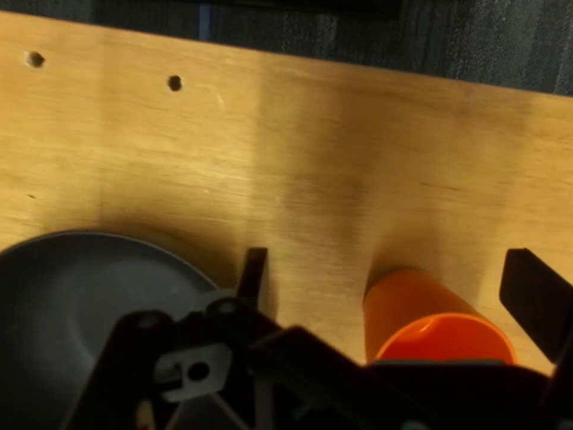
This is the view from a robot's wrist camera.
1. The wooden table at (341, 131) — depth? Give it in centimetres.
Depth: 27.8 cm.
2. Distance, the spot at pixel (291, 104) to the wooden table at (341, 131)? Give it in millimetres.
It's about 36 mm.
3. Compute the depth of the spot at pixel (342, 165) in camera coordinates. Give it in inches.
Approximately 11.2 in.
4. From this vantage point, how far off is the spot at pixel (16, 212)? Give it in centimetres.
It's roughly 29.6 cm from the lens.
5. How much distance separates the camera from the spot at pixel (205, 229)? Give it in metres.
It's roughly 0.298 m from the lens.
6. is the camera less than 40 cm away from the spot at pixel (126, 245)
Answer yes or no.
Yes
